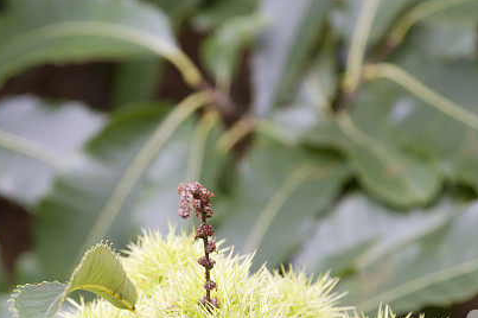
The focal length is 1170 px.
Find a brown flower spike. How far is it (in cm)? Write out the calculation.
Position in the image: (202, 231)
Edge pixels: (192, 180), (214, 306)
Apparent size = √((214 − 192)² + (306 − 180)²) = 128 px
Real size ≈ 3.3 cm
Distance from the camera = focal length × real size / apparent size = 1170 × 3.3 / 128 = 30.2 cm
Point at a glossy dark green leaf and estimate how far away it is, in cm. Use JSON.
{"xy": [473, 252], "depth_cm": 46.6}
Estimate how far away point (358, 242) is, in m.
0.531
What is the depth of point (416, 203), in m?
0.520
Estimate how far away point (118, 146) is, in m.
0.580
